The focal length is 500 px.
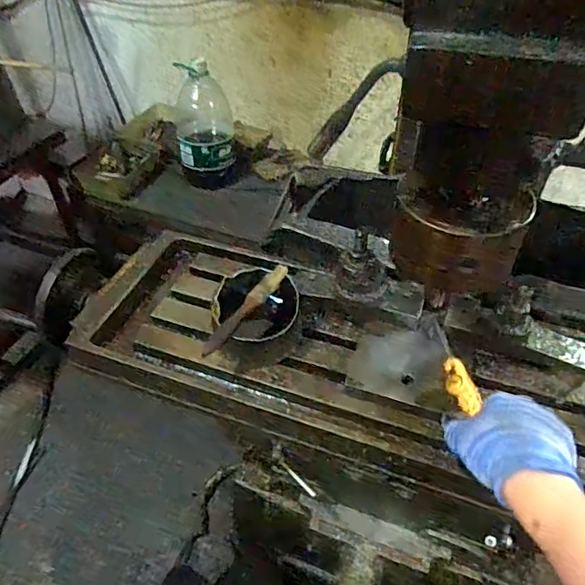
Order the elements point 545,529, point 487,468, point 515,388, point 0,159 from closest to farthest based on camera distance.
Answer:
point 545,529 < point 487,468 < point 515,388 < point 0,159

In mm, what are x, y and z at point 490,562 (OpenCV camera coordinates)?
(251, 343, 635)

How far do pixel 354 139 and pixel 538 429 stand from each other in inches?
60.30

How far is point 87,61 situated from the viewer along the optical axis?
197.3cm

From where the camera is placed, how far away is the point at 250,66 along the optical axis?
68.62 inches

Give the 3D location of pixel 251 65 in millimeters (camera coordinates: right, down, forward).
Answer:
(-143, -792, 1741)

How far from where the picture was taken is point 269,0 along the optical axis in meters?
1.588

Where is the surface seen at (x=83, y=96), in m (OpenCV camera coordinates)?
(-0.845, -0.792, 2.015)

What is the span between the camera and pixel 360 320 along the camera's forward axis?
0.607m

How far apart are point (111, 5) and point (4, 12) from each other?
36.6 centimetres

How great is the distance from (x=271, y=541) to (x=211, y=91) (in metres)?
1.241

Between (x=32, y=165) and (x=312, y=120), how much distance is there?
99.4 cm

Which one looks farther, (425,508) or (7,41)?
(7,41)

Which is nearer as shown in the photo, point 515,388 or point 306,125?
point 515,388

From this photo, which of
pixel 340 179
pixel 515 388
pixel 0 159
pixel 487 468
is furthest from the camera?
pixel 0 159

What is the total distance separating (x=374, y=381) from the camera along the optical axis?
1.807 feet

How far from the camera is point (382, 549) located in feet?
1.993

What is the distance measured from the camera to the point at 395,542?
61.7 cm

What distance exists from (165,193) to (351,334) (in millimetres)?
1370

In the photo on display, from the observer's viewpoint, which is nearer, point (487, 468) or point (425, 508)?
point (487, 468)

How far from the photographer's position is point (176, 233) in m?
0.797

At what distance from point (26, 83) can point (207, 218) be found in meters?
0.904

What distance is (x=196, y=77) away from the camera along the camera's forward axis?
1.423m
